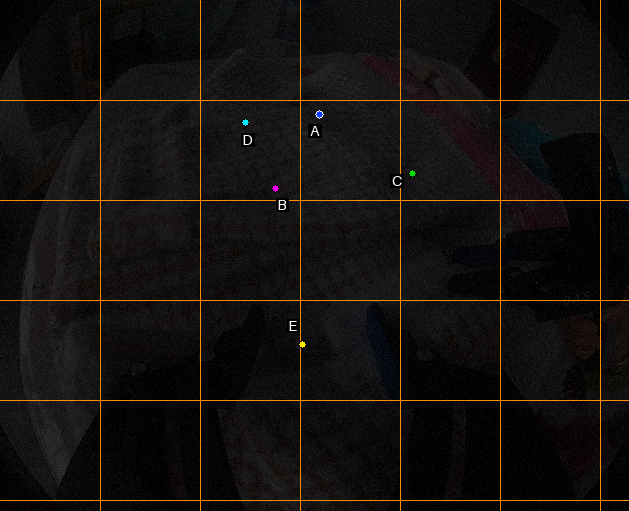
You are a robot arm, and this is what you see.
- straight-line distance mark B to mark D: 82 millimetres
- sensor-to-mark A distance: 212 millimetres
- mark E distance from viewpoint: 122 millimetres
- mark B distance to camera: 156 millimetres
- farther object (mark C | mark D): mark C
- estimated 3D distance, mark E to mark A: 205 millimetres
